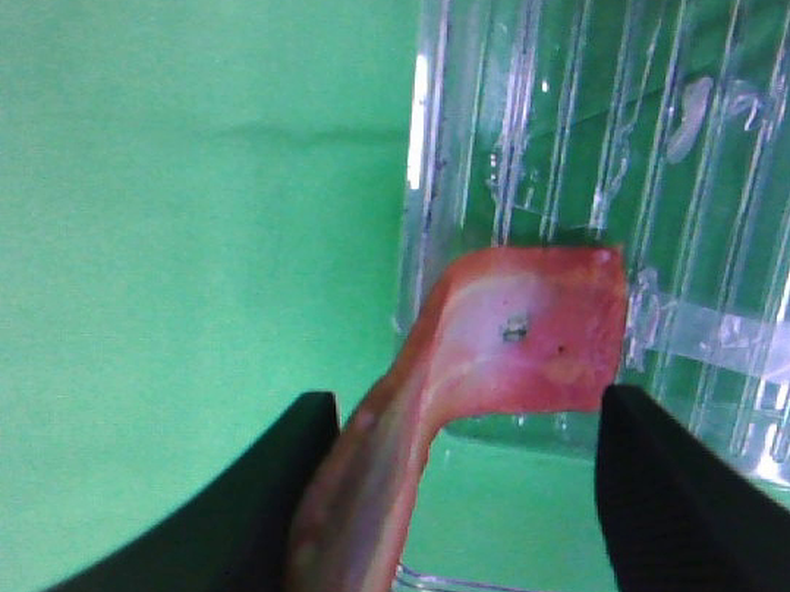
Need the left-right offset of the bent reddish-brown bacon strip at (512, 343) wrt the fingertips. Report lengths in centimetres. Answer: Looks like 1.2 cm right.
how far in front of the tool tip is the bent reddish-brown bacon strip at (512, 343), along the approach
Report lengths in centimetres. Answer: The bent reddish-brown bacon strip at (512, 343): 5.4 cm.
